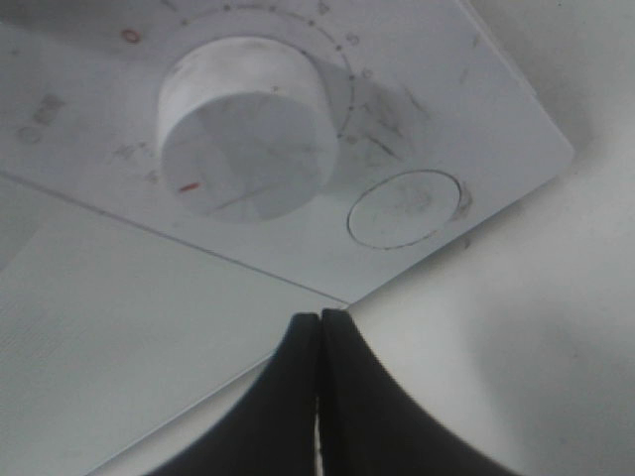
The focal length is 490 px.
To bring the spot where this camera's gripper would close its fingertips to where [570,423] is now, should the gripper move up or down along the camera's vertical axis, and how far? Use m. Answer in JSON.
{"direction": "down", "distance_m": 0.028}

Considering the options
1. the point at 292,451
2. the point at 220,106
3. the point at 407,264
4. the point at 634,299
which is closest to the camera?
the point at 292,451

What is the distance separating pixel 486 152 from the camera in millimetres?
140

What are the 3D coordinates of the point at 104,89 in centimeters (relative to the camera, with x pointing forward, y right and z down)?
(10.1, -4.3, -2.7)

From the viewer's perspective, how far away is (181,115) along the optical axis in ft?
0.304

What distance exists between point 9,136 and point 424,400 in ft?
0.489

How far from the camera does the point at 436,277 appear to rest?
19.4cm

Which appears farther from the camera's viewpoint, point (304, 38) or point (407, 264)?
point (407, 264)

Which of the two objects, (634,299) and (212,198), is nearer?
(212,198)

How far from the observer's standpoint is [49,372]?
18.6 cm

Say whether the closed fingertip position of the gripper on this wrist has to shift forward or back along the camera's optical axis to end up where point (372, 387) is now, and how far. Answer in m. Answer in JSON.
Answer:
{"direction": "back", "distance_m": 0.038}

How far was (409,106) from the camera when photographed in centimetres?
12.2

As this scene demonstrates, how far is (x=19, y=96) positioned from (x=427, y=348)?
0.495ft

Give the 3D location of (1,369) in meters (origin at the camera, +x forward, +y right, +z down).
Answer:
(0.178, -0.112, 0.053)

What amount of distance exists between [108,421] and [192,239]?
0.142 m

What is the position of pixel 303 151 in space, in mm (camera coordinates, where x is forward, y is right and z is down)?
(102, -3, -14)

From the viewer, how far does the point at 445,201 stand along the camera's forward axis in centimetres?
15.4

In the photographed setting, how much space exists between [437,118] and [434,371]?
0.321ft

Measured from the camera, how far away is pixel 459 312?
0.599ft

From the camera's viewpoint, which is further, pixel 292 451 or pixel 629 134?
pixel 629 134

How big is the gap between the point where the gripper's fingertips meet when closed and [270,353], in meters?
0.096

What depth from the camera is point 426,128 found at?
0.421 feet

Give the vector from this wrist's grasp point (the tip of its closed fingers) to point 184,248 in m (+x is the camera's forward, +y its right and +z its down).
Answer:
(0.025, -0.039, -0.023)

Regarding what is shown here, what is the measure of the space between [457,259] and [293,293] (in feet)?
0.213

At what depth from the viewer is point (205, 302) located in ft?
0.561

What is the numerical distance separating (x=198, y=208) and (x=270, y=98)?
3.2 centimetres

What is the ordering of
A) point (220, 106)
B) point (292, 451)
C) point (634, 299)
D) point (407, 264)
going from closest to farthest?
point (292, 451) < point (220, 106) < point (634, 299) < point (407, 264)
